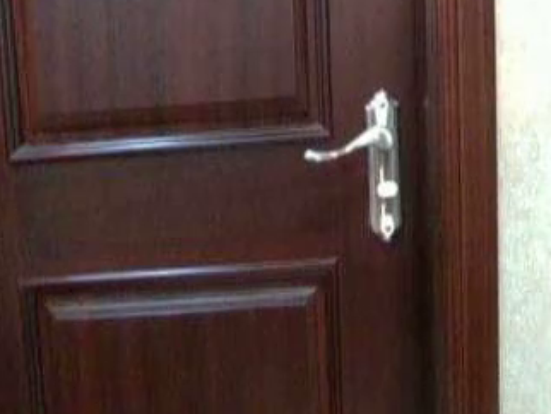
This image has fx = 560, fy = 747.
**Question:** Please tell me the depth of the dark door at pixel (201, 199) as seen from the camera. No need to be exact.
**Answer:** 31 in.

**Question:** what is distance of the spot at (219, 159) to the camera
No need to be exact.
**Answer:** 31 in.

**Question:** What's the distance between the spot at (14, 175) and the dark door at pixel (201, 199)? No need to be exact.
**Answer:** 10 in.

**Question:** How far would I have to move to get from the spot at (219, 159) to the spot at (26, 149) in a straight line? No need to be exact.
**Answer:** 11 in.

